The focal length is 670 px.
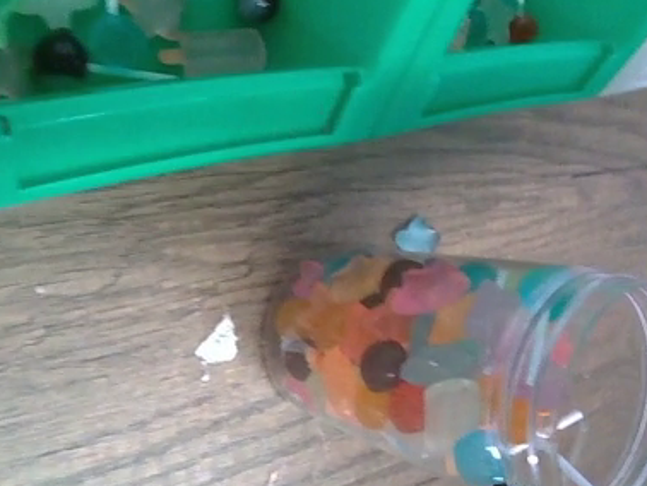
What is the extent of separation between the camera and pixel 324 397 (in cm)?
20.7

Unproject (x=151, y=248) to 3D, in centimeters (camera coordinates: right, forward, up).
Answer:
(-5.3, 21.0, -0.2)

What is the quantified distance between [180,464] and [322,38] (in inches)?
5.62

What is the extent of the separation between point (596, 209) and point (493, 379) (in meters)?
0.207

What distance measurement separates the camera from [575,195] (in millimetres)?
325

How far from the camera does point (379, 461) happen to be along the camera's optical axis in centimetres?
26.5

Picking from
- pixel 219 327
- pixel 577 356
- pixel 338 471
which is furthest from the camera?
pixel 338 471

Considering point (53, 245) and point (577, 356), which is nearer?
point (577, 356)

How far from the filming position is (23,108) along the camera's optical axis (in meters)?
0.146

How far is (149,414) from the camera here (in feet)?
0.692

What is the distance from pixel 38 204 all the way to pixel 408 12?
11.4cm

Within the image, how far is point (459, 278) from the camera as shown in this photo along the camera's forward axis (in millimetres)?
183

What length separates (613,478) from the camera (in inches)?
6.45

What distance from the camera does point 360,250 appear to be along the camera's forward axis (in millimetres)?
255

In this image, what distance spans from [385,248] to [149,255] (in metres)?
0.095

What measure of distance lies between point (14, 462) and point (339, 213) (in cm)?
13.4

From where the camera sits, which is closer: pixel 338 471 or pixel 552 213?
pixel 338 471

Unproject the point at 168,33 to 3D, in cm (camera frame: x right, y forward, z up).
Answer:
(-4.6, 20.4, 6.2)

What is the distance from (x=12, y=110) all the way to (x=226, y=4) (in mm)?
92

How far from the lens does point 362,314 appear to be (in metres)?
0.198

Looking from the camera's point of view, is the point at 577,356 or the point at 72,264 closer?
the point at 577,356

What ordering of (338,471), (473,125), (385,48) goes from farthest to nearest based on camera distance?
1. (473,125)
2. (338,471)
3. (385,48)

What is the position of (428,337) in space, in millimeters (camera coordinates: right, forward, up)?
(28, 177, -25)
